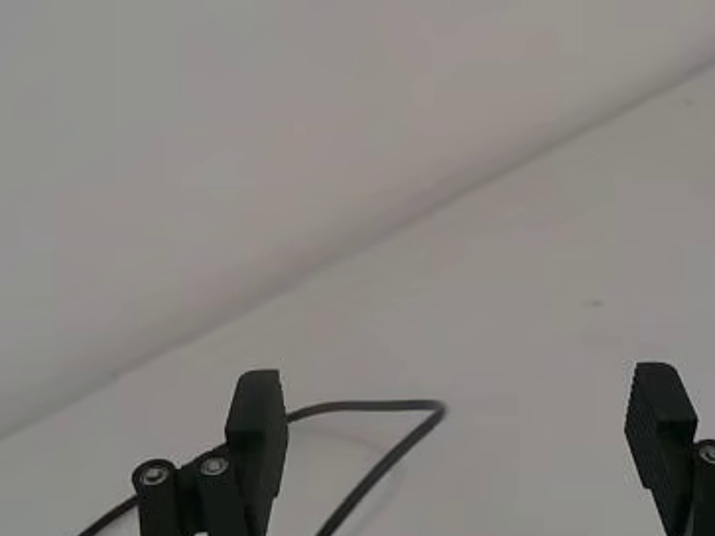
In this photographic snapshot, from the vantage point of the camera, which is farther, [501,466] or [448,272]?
[448,272]

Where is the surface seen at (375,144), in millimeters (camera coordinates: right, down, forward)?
(14, -91, 591)

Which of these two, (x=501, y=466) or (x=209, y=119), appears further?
(x=209, y=119)

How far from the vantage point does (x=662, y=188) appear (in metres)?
0.56

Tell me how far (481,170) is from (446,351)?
236 millimetres

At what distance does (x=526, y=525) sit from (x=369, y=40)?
1.193 ft

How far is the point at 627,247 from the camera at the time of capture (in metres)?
0.51

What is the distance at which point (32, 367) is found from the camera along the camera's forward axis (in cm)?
50.4

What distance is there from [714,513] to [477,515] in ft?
0.74

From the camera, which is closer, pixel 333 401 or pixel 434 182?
pixel 333 401

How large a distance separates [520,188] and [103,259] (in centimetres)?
31.3

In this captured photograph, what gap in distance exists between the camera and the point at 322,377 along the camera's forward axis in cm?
46.8

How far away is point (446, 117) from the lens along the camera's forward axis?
0.62 metres

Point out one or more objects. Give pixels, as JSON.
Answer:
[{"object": "cable", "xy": [398, 452]}]

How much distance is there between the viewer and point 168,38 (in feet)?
1.63

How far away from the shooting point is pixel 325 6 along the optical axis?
0.54 meters

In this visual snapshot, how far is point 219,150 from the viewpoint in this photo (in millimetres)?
532

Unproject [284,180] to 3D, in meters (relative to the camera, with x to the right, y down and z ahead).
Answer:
(-0.050, -0.060, 0.562)
